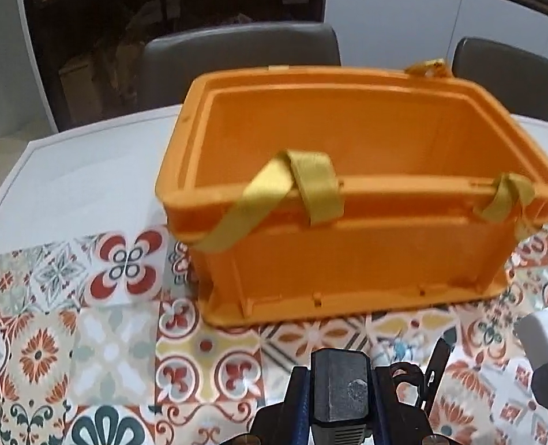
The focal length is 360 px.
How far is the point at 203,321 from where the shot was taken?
30.1cm

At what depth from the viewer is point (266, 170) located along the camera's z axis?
19.3cm

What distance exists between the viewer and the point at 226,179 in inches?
15.56

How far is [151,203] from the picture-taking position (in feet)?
1.364

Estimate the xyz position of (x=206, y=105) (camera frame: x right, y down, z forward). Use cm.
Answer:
(-6.2, -10.4, 30.0)

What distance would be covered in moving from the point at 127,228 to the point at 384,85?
0.315m

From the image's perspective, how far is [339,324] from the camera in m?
0.291

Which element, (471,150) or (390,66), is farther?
(390,66)

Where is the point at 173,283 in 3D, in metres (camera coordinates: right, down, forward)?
(-0.098, 0.055, 0.331)

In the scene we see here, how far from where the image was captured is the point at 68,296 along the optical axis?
0.329 metres

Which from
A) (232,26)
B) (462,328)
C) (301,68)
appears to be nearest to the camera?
(462,328)

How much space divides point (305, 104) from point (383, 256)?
0.174 metres

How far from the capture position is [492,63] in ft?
1.873

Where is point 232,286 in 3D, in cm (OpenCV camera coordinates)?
(-3.3, 4.8, 26.9)

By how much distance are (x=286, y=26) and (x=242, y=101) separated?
1.200ft

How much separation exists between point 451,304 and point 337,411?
0.837ft

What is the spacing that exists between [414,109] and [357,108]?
0.201ft

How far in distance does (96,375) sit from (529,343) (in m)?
0.321

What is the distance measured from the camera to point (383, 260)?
0.844 ft

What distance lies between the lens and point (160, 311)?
1.018ft

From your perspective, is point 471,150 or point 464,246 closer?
point 464,246

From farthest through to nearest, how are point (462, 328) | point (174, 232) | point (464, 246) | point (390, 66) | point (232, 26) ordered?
point (390, 66), point (232, 26), point (462, 328), point (464, 246), point (174, 232)

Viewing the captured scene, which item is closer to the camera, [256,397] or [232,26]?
[256,397]
